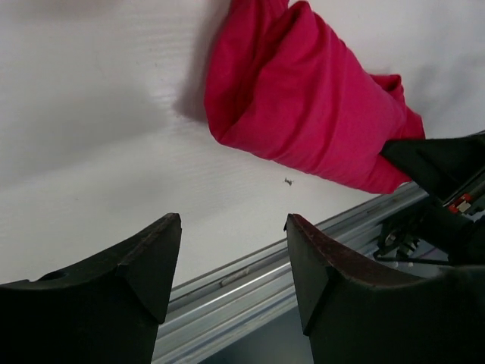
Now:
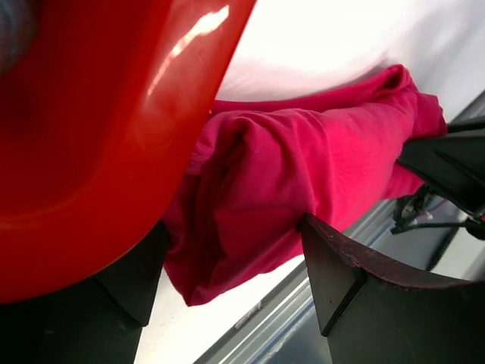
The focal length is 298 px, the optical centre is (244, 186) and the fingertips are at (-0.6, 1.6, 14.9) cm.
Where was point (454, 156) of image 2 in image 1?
[431, 155]
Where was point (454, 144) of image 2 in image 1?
[432, 145]
